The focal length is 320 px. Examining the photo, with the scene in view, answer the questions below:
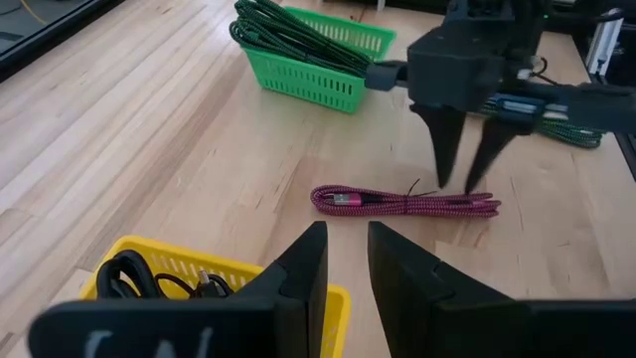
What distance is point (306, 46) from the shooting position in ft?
1.112

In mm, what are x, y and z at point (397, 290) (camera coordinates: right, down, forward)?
(18, 25, 75)

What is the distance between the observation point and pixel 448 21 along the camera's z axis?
0.688 feet

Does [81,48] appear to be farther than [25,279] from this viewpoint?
Yes

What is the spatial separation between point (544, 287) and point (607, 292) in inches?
1.97

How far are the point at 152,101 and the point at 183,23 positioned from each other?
191mm

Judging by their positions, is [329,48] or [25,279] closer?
[25,279]

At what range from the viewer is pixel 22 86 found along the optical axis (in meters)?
0.387

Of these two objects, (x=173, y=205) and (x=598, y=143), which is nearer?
(x=173, y=205)

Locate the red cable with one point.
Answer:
(402,203)

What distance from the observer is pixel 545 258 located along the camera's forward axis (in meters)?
0.269

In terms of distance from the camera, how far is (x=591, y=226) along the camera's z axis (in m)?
0.290

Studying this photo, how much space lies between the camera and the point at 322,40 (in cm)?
33.7

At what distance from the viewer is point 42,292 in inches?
9.40

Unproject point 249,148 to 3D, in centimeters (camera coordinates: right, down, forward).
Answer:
(-7.3, -3.5, 33.4)

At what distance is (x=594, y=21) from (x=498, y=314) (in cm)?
63.8

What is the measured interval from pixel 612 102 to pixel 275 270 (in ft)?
0.694

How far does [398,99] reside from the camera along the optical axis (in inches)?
15.47
